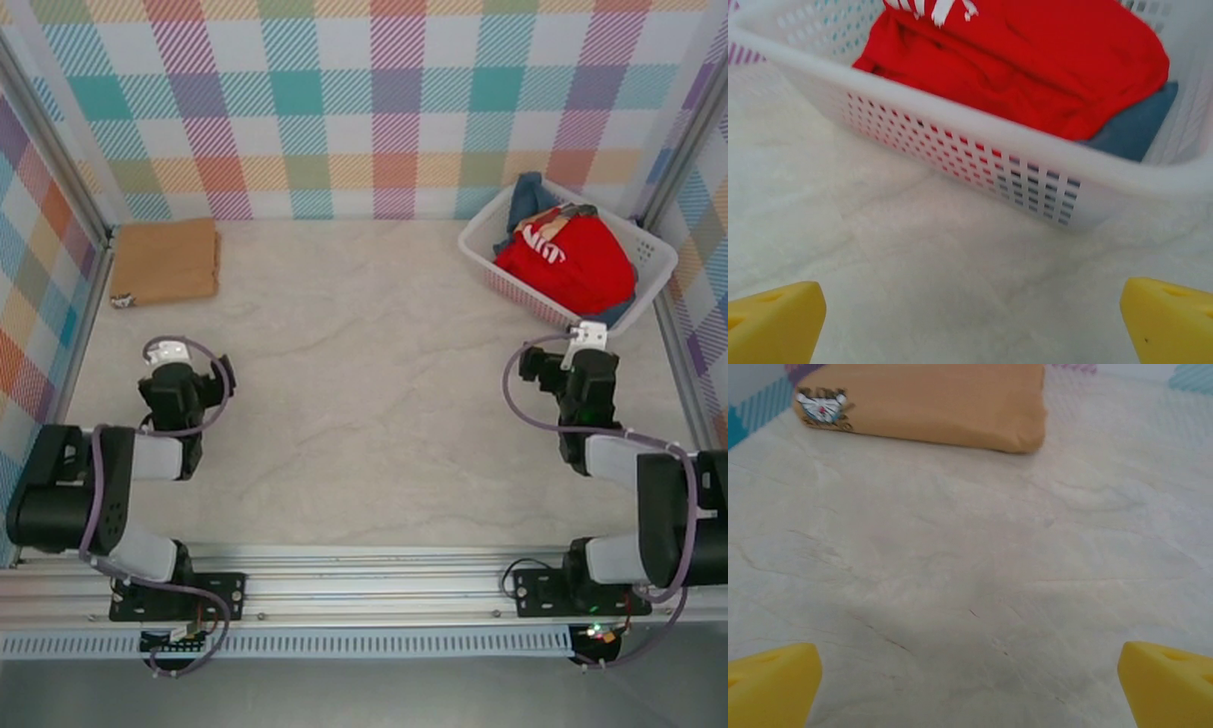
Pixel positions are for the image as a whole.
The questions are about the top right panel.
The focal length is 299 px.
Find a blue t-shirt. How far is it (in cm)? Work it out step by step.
Location: (1133, 129)
Opposite edges: (1126, 109), (1151, 143)
Size in pixels = √((1151 - 1126)² + (143 - 109)²) = 42 px
Physical size ≈ 3.0 cm
Depth = focal length × physical size / size in pixels = 299 × 3.0 / 42 = 21.4 cm
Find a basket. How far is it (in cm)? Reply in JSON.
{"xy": [955, 114], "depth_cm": 13.9}
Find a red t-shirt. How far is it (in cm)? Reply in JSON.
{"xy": [1031, 60], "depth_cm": 20.4}
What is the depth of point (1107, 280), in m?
0.19
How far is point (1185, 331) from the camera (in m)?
0.07
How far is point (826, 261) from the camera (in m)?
0.21
